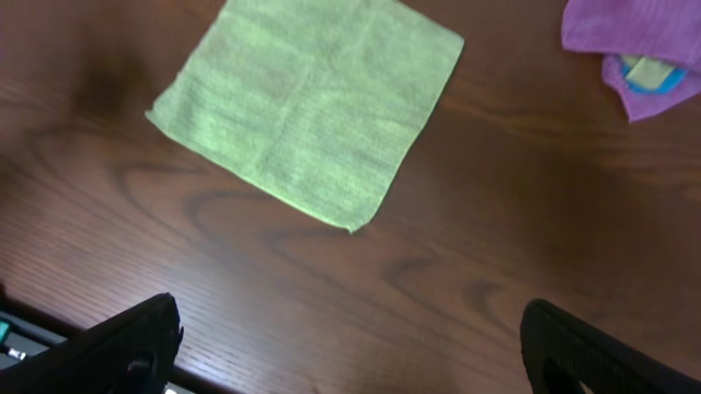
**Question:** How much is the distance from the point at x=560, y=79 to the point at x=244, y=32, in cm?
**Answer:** ~40.2 cm.

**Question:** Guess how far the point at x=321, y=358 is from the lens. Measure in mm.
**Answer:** ~368 mm.

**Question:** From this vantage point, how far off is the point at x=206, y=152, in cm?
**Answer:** ~40.9 cm.

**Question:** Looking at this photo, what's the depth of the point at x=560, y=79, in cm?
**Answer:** ~44.5 cm.

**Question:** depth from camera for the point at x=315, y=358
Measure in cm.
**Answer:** ~36.8 cm.

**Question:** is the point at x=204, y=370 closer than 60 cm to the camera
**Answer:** Yes.

